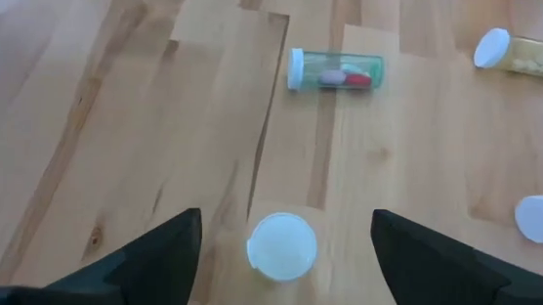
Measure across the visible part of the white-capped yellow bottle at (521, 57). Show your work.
Real size: about 2.2 cm
Endpoints: (520, 71), (525, 38)
Size in the image = sqrt((525 - 520)^2 + (71 - 38)^2) = 33 px
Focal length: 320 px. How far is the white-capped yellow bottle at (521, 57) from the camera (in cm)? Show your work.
Depth = focal length * real size / size in the image = 320 * 2.2 / 33 = 21.3 cm
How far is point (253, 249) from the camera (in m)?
0.120
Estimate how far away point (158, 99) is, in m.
0.217
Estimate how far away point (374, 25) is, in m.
0.248
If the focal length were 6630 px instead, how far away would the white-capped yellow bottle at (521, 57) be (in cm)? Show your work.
Depth = focal length * real size / size in the image = 6630 * 2.2 / 33 = 442.0 cm
